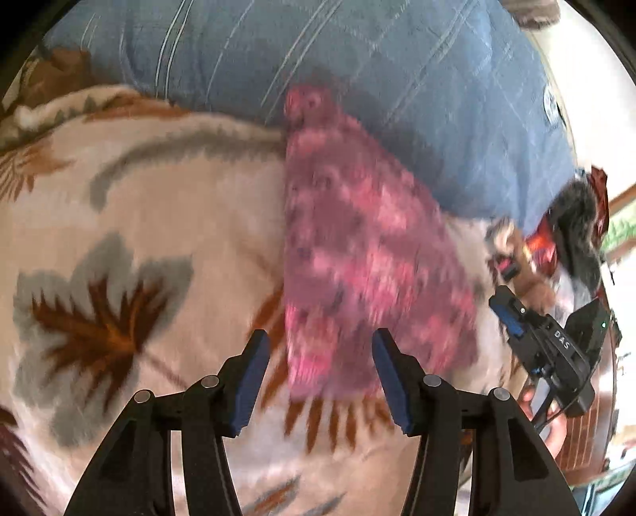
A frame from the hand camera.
The z-distance from the camera to the surface at column 388, row 381 is 8.6 centimeters.
The camera is separated from the surface at column 415, row 378 by 7.7 centimeters.
The camera's distance to the surface at column 280, row 201 is greater than its distance to the surface at column 382, row 351 by 13.1 centimeters.
Seen from the camera, the surface at column 386, row 416 lies at a depth of 16.1 centimeters.
From the viewpoint of this photo, the surface at column 280, row 418 is 13.7 centimeters away.
